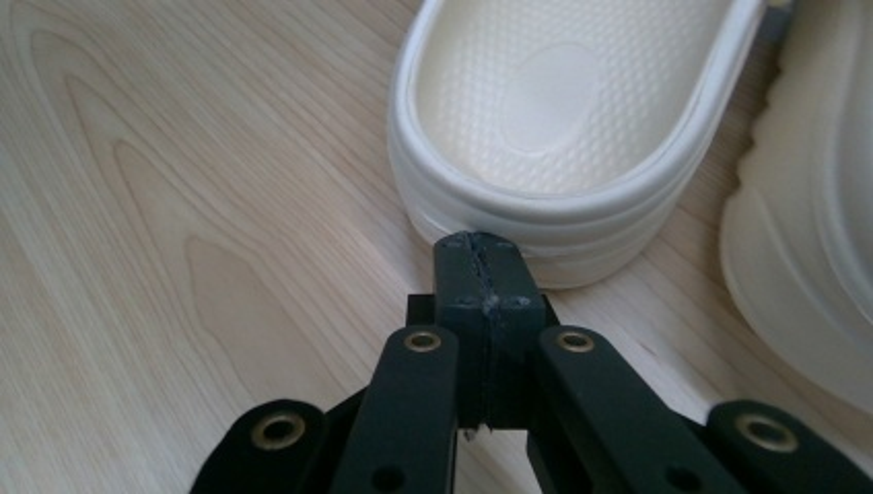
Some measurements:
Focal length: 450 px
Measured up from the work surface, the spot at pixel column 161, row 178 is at zero centimetres.
